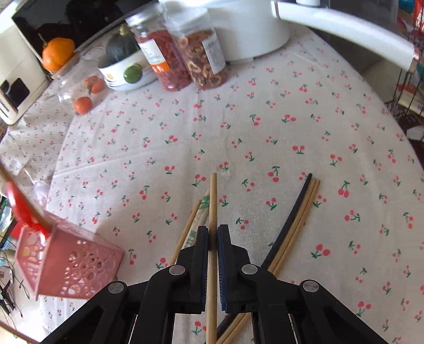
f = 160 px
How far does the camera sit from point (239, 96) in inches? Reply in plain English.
Approximately 10.1 inches.
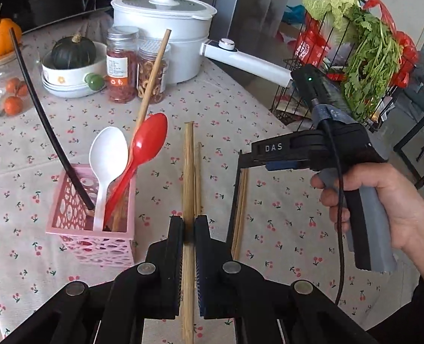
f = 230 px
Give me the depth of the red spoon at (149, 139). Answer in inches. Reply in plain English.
Close to 7.4 inches.
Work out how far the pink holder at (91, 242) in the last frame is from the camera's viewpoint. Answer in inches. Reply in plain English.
The pink holder at (91, 242) in the last frame sits about 7.1 inches away.
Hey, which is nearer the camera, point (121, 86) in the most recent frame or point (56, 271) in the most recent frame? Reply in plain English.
point (56, 271) in the most recent frame
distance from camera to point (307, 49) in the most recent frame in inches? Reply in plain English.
About 19.9 inches.
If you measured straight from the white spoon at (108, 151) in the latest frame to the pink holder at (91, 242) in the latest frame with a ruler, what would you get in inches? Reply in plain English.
3.3 inches or so.
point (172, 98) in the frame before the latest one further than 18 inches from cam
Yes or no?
no
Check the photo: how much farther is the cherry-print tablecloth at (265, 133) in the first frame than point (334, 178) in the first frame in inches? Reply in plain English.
The cherry-print tablecloth at (265, 133) in the first frame sits 1.9 inches further back.
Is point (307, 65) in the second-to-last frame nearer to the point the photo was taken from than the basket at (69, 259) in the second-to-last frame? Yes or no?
no
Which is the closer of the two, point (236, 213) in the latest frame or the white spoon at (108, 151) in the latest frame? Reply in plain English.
The closer one is the white spoon at (108, 151) in the latest frame.
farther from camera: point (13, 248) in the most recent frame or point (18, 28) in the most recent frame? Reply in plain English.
My answer is point (18, 28) in the most recent frame.
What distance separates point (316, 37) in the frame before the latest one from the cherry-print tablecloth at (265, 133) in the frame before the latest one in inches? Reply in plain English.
Roughly 11.9 inches.
